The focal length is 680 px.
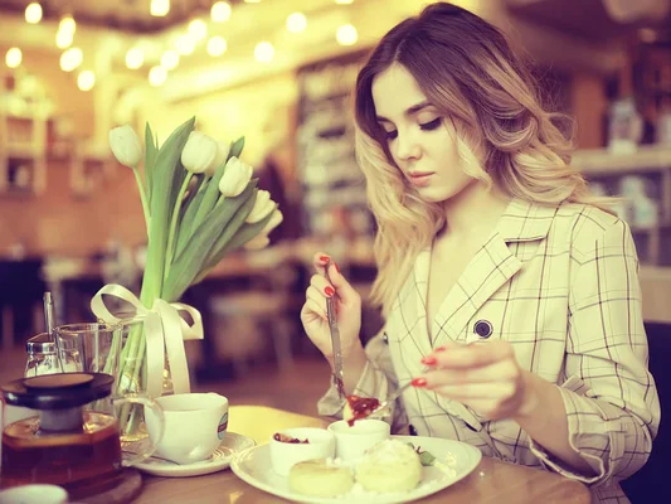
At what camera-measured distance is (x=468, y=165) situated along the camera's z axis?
1392mm

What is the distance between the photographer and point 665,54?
22.8 feet

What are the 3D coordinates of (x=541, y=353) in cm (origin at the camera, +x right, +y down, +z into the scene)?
(40, 20, 132)

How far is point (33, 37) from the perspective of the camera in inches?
332

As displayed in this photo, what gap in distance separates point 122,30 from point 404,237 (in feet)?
27.5

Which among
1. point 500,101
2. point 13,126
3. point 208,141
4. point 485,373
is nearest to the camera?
point 485,373

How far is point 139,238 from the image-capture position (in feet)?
32.0

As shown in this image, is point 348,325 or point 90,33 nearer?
point 348,325

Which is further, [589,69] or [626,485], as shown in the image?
[589,69]

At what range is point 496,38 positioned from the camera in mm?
1423

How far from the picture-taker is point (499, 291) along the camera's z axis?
4.52 feet

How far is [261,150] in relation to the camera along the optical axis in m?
9.47

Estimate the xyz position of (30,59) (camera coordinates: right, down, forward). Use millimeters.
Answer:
(-3822, -2408, 8512)

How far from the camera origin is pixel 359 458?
3.27 ft

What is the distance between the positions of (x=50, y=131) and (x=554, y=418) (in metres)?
8.71

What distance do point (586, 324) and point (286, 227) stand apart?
6.55 meters

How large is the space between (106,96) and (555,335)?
355 inches

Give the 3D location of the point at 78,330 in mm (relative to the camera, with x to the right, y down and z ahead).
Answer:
(-407, 125, 1076)

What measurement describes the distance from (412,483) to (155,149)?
72 cm

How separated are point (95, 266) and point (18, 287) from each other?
0.75 meters

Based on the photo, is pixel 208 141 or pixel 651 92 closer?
pixel 208 141

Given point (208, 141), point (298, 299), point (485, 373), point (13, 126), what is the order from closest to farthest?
point (485, 373)
point (208, 141)
point (298, 299)
point (13, 126)

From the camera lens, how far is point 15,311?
753cm
